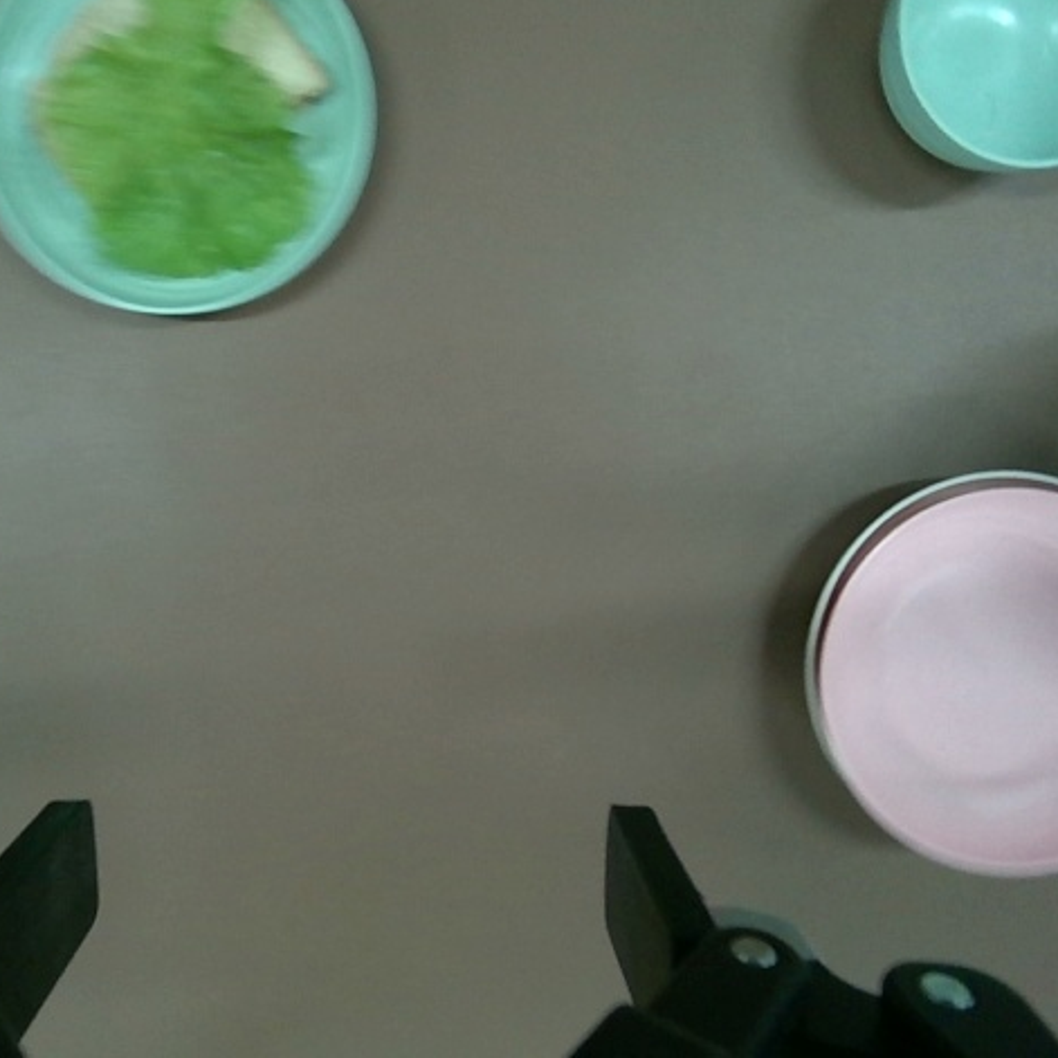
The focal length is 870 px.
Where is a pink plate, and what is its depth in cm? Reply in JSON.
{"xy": [964, 648], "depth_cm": 46.4}
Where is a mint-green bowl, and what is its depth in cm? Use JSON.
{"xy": [998, 68], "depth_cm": 44.1}
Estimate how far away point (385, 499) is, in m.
0.470
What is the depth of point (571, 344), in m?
0.464
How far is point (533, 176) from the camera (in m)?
0.456
